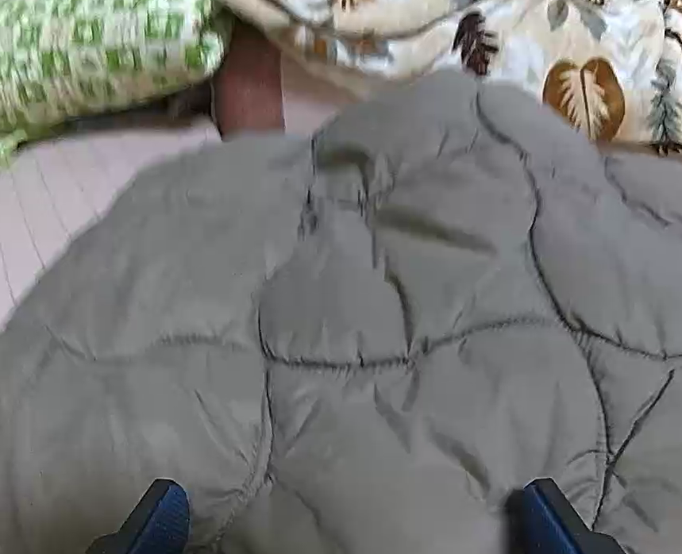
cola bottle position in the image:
not visible
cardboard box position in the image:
not in frame
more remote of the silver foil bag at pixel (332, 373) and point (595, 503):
can't see any silver foil bag
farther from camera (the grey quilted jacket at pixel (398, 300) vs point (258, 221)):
point (258, 221)
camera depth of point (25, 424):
13 centimeters
